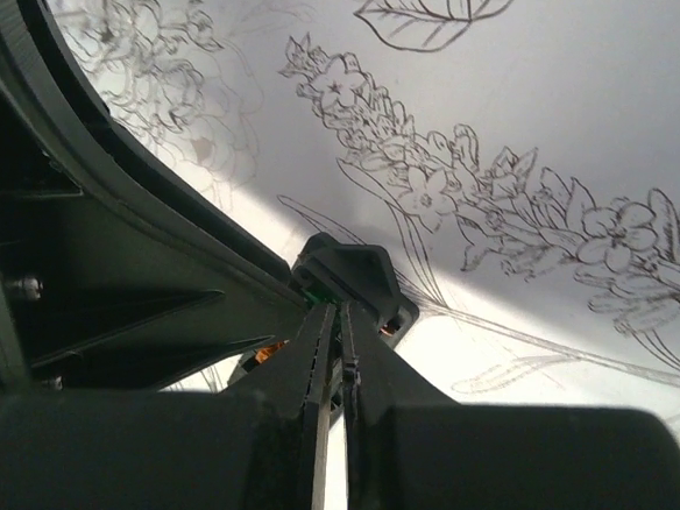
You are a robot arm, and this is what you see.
The range from the camera to pixel x=341, y=294 is 161 mm.
Measured in 3D, the distance from pixel x=268, y=337 to pixel x=311, y=239 is 53 mm.
From the viewpoint of this photo, pixel x=382, y=176 is 171 mm away.
The segment joining pixel x=290, y=8 and pixel x=255, y=383 has a length of 149 mm.
The segment joining pixel x=382, y=176 and pixel x=341, y=294 has a length of 47 mm.
The camera sees pixel x=311, y=239 at a depth of 187 mm.
